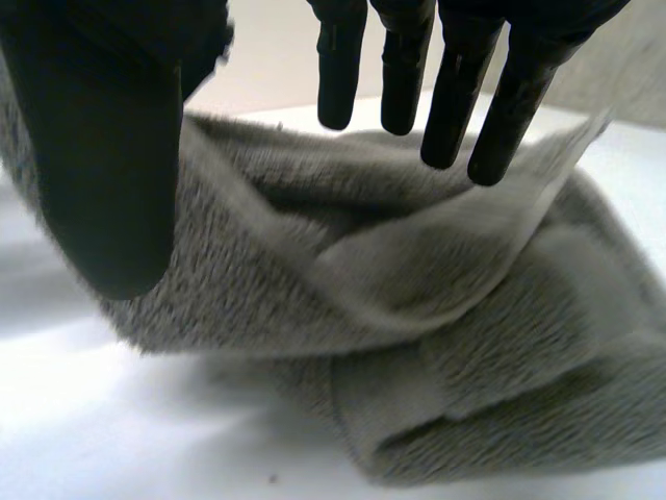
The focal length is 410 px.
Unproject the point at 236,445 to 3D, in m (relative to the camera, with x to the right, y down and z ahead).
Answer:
(-0.041, 0.087, 0.180)

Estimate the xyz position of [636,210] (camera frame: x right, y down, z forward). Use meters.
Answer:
(0.276, -0.032, 0.364)

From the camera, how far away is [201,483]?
0.173 meters

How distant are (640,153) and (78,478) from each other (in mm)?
626

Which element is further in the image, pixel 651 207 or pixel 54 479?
pixel 651 207

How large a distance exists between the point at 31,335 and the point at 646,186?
53.9cm

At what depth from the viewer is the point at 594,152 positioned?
506 millimetres

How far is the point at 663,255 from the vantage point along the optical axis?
30.2 cm

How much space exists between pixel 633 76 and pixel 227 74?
0.598 meters

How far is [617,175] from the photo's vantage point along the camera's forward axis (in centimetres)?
43.9

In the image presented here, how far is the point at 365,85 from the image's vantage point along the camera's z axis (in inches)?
30.42

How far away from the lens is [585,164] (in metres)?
0.468

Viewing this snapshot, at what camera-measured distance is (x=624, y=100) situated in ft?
1.985

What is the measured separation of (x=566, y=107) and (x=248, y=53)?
20.80 inches

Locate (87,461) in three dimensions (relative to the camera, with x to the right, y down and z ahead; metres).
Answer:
(-0.110, 0.098, 0.185)

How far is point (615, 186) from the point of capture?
411 mm

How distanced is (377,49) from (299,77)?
0.167 metres

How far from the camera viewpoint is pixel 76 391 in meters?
0.214

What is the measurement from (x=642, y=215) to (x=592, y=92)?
0.381 metres
